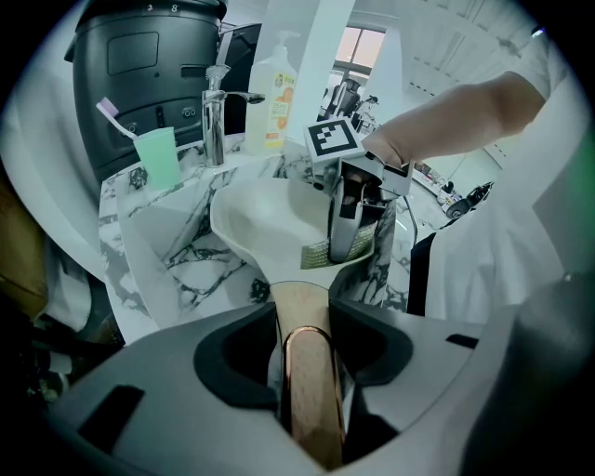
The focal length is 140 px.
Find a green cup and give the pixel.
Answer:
(158, 157)

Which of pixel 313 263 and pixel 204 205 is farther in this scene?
pixel 204 205

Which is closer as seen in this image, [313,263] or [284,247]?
[313,263]

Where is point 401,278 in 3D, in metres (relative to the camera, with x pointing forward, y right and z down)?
(0.127, 0.109, 0.045)

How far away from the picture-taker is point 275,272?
136 millimetres

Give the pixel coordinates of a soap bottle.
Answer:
(272, 84)

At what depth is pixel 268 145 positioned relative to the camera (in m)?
0.316

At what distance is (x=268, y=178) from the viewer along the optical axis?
360mm

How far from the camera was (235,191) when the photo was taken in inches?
11.57

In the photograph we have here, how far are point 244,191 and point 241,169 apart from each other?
0.050 meters

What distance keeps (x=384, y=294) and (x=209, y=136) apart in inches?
14.26

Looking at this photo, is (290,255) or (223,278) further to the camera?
(290,255)

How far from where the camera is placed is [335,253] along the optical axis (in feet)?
0.580

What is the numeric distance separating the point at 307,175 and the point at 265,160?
125 millimetres

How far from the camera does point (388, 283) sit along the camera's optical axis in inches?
4.78

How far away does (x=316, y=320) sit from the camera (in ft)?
0.353

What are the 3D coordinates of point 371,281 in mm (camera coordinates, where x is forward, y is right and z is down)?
(157, 90, 55)

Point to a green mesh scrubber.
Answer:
(320, 253)

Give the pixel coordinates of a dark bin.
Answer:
(152, 64)

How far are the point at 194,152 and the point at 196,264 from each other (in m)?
0.238

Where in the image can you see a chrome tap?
(214, 106)

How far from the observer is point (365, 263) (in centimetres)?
21.8
